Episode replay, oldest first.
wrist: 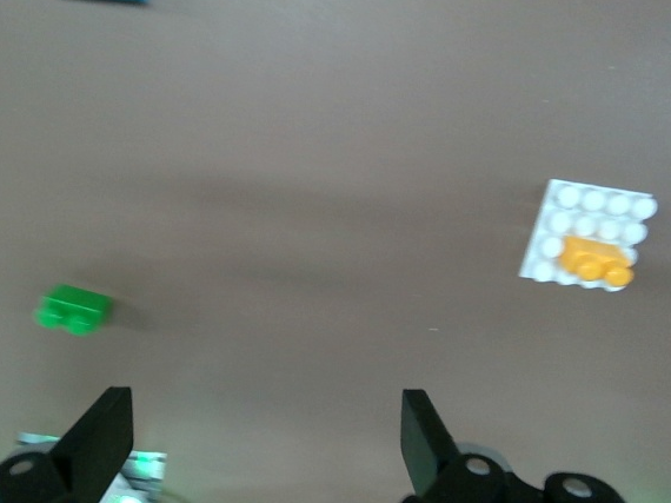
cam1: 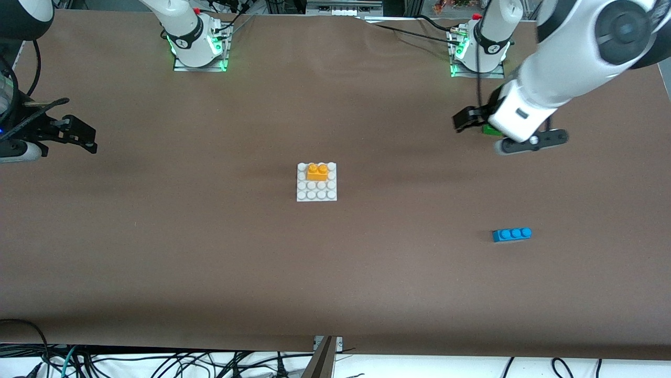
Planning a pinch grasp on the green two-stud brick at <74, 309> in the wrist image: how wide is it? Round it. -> 2 in
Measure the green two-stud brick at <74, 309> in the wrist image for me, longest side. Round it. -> 3 in
